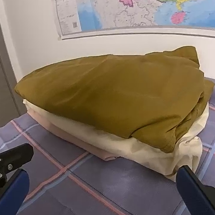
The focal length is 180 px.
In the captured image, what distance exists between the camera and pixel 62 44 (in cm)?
68.4

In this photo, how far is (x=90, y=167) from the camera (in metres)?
0.27

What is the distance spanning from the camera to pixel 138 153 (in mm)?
232

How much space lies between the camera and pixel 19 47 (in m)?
1.03

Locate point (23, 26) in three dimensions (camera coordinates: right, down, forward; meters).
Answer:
(-0.459, -0.457, 0.880)

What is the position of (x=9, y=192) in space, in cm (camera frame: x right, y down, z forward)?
(-4.9, 4.2, 7.6)

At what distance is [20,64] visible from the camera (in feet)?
3.72

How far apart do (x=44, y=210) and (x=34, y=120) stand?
25.8 centimetres

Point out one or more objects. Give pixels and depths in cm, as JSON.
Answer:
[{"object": "olive-brown garment", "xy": [119, 100], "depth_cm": 26.5}]

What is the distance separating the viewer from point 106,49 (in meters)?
0.53

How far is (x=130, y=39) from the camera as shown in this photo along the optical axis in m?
0.45

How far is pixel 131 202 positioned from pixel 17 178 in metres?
0.16

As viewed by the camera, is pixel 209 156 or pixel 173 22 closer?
pixel 209 156

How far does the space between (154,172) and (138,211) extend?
0.214ft

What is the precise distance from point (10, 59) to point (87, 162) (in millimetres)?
1192

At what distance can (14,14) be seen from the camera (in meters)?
0.90

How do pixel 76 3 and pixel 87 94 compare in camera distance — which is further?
pixel 76 3

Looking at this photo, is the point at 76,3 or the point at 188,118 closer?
the point at 188,118
